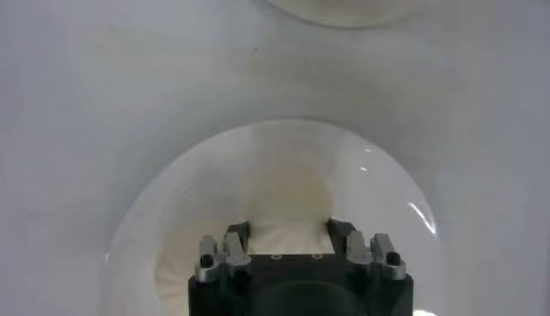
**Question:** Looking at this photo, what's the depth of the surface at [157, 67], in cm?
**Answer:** 24.6 centimetres

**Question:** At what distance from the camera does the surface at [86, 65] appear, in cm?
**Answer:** 23.5 centimetres

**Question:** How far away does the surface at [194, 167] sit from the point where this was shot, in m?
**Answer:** 0.232 metres

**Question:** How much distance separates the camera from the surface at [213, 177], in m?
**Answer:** 0.241 metres

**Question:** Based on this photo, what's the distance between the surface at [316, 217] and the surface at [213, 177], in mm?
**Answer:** 104 millimetres

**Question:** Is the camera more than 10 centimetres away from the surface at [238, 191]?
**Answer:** yes

